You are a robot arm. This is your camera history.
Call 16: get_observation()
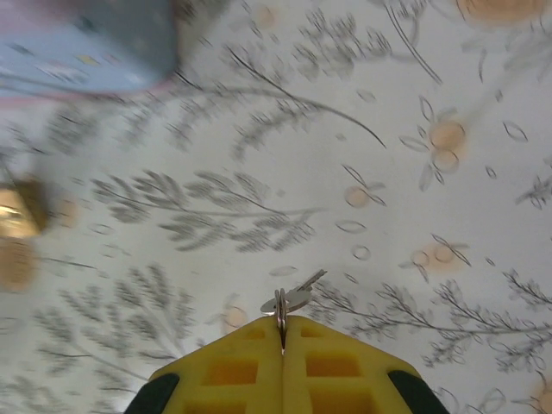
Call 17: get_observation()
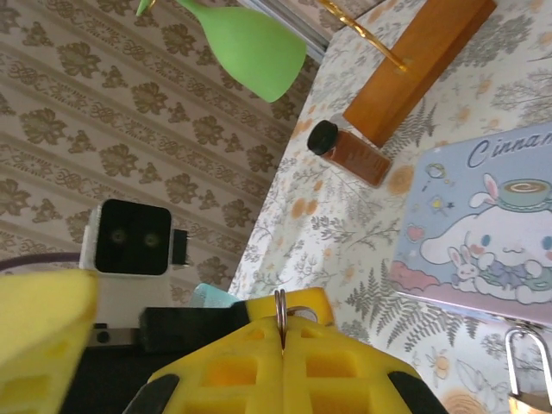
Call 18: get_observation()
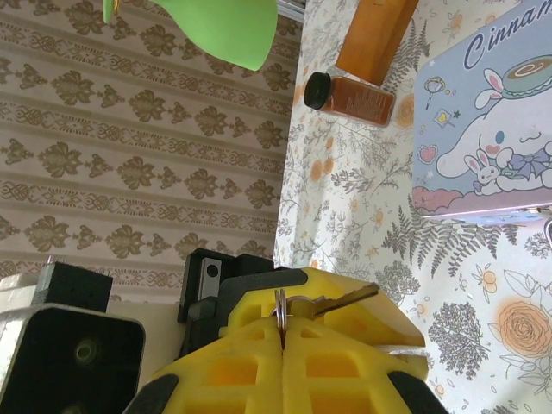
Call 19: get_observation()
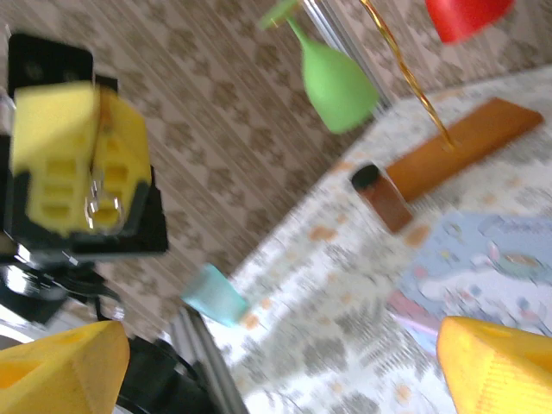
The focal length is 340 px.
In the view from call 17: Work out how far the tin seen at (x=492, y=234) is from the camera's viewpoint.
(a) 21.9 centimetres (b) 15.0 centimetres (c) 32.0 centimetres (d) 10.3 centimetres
(a)
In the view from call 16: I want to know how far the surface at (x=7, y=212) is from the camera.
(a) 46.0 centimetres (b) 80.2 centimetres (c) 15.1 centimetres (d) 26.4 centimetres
(c)
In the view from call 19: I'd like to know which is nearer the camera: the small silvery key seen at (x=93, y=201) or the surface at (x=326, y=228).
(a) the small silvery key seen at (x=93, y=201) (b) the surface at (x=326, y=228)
(a)
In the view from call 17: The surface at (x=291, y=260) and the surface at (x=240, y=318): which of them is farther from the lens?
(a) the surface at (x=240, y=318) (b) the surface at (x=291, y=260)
(b)
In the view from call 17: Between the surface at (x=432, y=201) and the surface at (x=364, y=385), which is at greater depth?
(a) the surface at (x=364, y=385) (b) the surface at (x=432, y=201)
(b)
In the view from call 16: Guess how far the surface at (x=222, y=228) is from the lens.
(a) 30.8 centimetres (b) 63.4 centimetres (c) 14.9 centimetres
(c)
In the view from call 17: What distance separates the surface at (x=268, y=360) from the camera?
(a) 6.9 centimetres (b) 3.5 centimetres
(a)
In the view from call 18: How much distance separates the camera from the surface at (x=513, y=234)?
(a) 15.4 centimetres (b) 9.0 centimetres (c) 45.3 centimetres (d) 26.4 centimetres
(d)
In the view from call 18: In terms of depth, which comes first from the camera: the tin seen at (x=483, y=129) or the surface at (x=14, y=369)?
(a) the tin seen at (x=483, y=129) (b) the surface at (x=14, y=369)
(b)
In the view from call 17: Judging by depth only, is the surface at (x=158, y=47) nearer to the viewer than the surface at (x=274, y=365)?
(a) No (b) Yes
(a)
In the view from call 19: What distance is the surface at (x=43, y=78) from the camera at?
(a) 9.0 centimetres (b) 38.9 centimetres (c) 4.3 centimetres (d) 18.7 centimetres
(d)
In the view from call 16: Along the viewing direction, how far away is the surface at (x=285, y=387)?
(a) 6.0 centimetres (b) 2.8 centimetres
(a)
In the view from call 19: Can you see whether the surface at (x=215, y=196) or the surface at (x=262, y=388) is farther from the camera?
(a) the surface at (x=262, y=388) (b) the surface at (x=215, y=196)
(b)
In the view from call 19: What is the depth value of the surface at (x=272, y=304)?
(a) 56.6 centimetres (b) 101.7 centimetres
(a)
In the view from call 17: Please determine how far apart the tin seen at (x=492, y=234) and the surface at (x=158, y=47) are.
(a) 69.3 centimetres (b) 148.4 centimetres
(a)
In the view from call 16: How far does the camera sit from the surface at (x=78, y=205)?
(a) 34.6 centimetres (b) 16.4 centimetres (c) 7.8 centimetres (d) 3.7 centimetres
(b)
